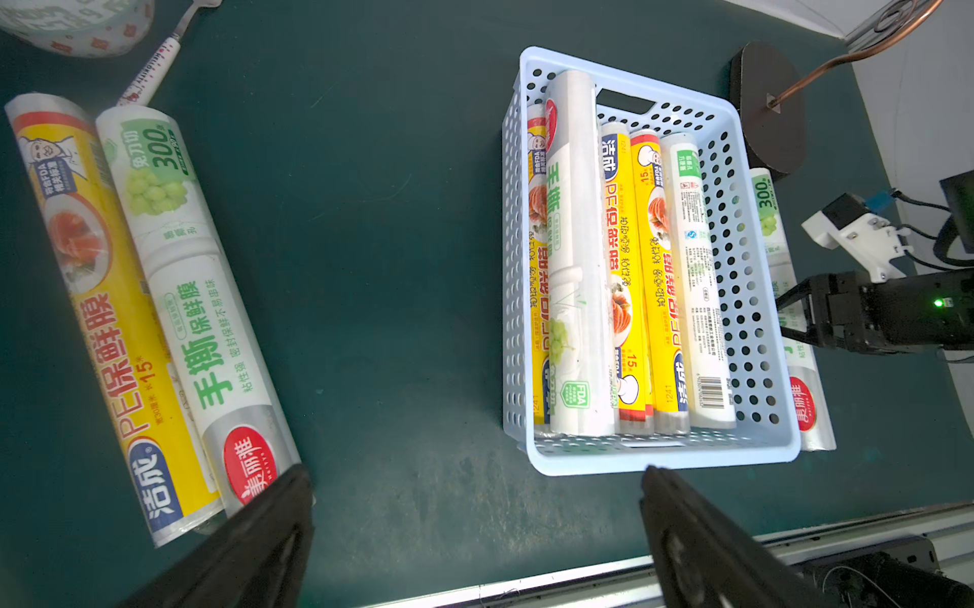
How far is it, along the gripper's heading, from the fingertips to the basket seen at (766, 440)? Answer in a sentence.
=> Depth-wise, along the approach, the basket seen at (766, 440) lies in front of the fingers by 15.8 centimetres.
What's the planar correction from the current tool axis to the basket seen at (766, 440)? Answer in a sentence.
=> In the gripper frame, pointing the fingers straight at the basket seen at (766, 440) calls for a shift of 25.6 centimetres to the right and 15.8 centimetres down.
